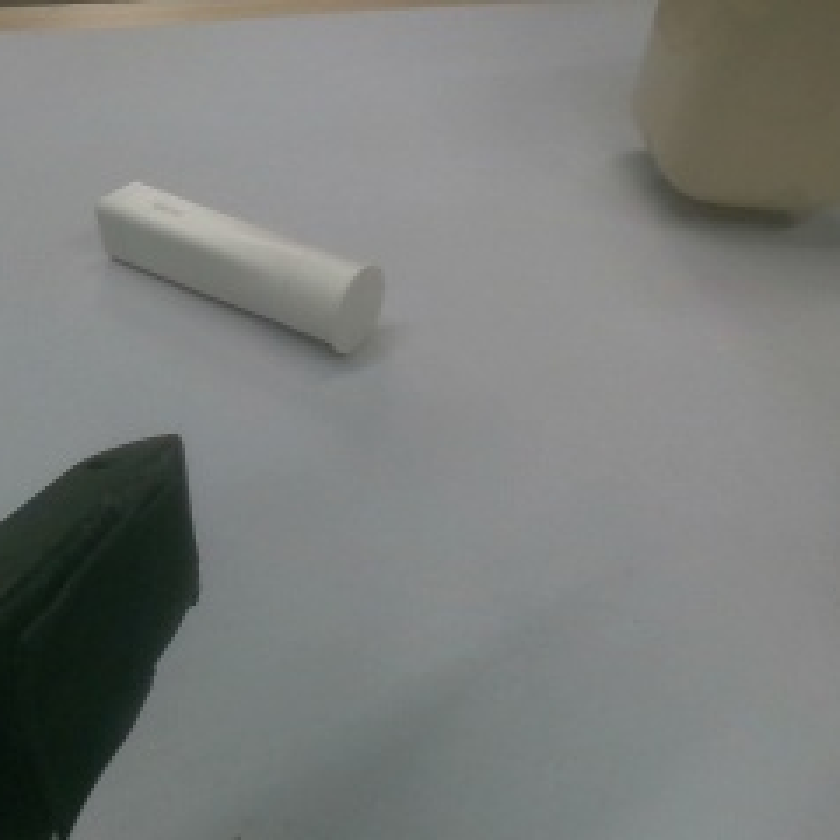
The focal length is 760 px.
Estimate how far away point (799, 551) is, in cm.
18.8
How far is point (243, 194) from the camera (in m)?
0.274
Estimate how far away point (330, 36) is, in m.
0.392
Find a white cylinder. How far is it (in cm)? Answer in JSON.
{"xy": [267, 274], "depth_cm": 20.9}
